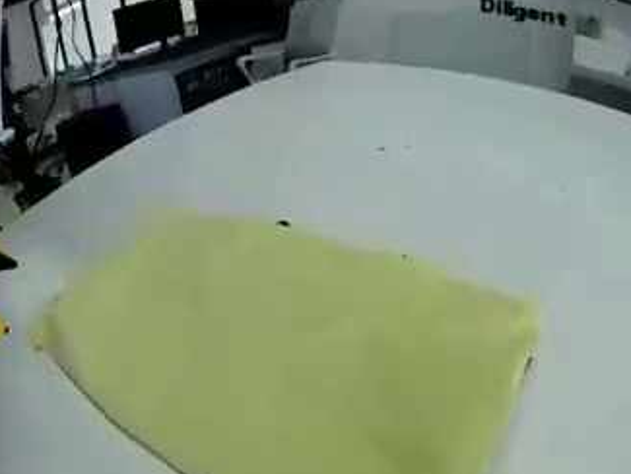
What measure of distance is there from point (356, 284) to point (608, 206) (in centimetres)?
32.4

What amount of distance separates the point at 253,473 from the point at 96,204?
1.494 ft

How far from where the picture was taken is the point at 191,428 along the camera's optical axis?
216 millimetres

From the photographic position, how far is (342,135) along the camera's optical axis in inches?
22.90

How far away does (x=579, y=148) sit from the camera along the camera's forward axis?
527 millimetres

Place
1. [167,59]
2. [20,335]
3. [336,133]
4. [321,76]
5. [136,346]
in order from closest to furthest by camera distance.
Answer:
1. [136,346]
2. [20,335]
3. [336,133]
4. [321,76]
5. [167,59]

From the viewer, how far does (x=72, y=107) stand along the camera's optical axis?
249.3 centimetres

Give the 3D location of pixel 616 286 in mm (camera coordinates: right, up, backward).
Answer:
(253, -29, -277)

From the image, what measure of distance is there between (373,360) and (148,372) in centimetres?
15.4

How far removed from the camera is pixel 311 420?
0.214 m

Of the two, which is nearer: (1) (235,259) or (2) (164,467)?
(2) (164,467)

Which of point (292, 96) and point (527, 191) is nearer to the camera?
point (527, 191)

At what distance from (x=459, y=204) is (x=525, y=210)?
0.230 feet

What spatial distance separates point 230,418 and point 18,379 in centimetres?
20.8

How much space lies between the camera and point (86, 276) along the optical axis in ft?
1.203

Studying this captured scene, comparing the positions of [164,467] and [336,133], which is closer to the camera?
[164,467]

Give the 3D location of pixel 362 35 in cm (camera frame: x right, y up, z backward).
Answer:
(28.0, 136.8, -250.9)

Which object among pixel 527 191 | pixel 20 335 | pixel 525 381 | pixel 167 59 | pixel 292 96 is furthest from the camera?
pixel 167 59

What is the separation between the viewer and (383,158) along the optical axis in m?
0.499

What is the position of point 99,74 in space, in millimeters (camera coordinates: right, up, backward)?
(-1384, 1117, -2257)

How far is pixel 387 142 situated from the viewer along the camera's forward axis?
1.785 feet

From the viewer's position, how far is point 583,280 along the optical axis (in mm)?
286

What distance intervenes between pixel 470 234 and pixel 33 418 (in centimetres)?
39.3
